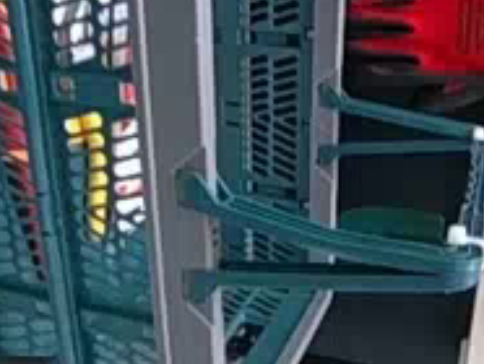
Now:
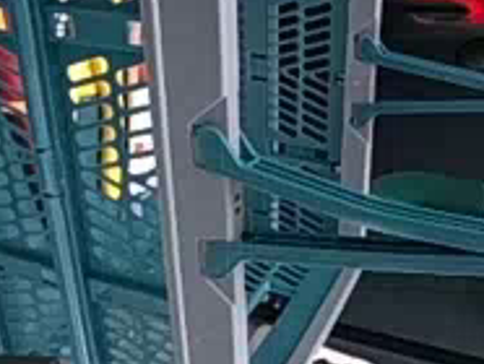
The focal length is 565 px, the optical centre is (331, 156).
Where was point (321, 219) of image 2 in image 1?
[291, 252]
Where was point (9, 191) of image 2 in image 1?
[7, 231]
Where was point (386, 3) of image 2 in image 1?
[347, 55]
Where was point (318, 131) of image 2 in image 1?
[288, 171]
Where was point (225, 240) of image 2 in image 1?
[204, 269]
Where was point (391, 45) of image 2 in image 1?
[352, 92]
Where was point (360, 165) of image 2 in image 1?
[327, 201]
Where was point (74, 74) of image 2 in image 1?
[71, 127]
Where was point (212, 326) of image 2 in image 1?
[193, 347]
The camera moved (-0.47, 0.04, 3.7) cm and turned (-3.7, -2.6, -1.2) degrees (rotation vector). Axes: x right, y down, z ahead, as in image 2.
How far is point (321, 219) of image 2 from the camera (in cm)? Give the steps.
Match in image 1: (291, 252)
Lens distortion: small
With the camera's turn undone = (291, 252) rotated by (3.7, 2.6, 1.2) degrees = (315, 214)
Disparity in x = 315 - 321 = -6 px, too small to triangulate
Depth by eye ≈ 42.3 cm
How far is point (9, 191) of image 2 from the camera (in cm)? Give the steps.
Match in image 1: (7, 231)
Lens distortion: small
With the camera's turn undone = (7, 231) rotated by (3.7, 2.6, 1.2) degrees = (41, 186)
Disparity in x = 41 - 9 = 32 px
Pixels from centre = 41 - 331 = -290 px
Depth = (focal length · move right - pixels from centre · move ahead) / disparity = (565 · (-0.47) - (-290) · 3.7) / 32 = (-265.55 - (-1073)) / 32 = 807.45 / 32 = 25.2 cm
